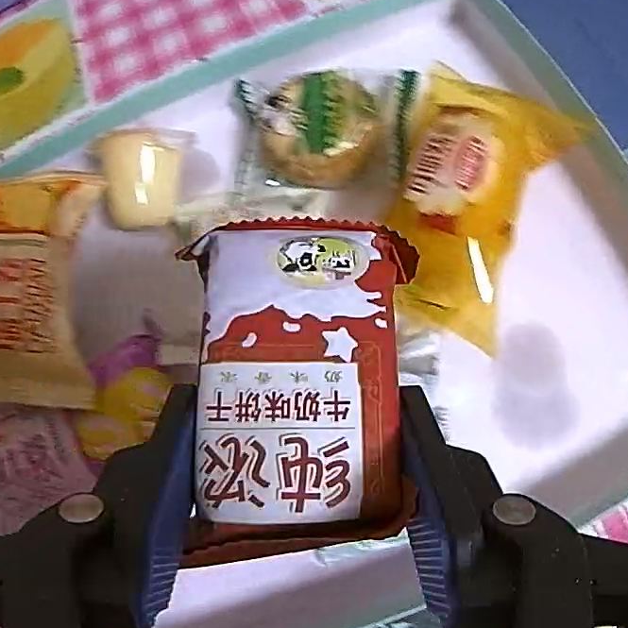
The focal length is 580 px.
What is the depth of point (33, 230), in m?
0.20
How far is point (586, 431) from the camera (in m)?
0.19
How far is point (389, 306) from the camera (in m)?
0.12
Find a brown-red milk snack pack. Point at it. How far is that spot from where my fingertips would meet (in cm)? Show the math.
Where the fingertips would meet: pixel (293, 405), depth ≈ 12.9 cm
Brown-red milk snack pack: pixel (297, 405), depth ≈ 10.5 cm
Ahead = object depth - fingertip depth = 10.5 - 12.9 = -2.4 cm
Right of the fingertips ≈ 0.1 cm
Down from the fingertips ≈ -0.7 cm
Straight-line distance = √(ahead² + right² + down²) = √((-2.4)² + 0.1² + (-0.7)²) = 2.5 cm
